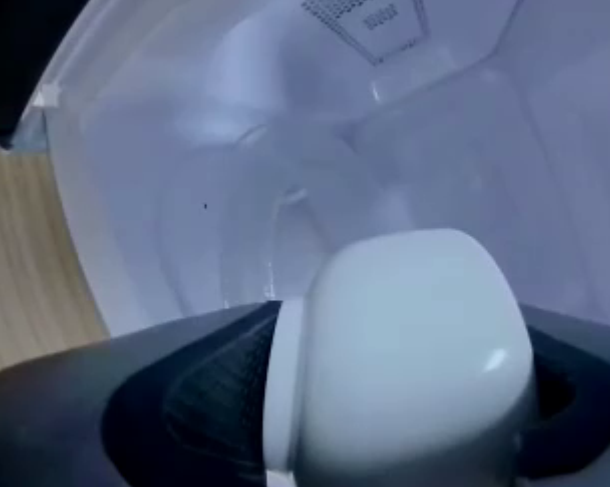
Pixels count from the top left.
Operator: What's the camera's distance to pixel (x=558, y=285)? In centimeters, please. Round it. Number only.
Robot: 24
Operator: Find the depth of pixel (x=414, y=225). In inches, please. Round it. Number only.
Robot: 12
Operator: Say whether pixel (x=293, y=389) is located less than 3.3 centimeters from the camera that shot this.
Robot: no
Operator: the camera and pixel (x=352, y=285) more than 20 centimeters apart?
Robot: no
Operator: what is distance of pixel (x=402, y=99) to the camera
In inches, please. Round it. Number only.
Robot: 10
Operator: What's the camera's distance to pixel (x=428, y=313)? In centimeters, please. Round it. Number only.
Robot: 7
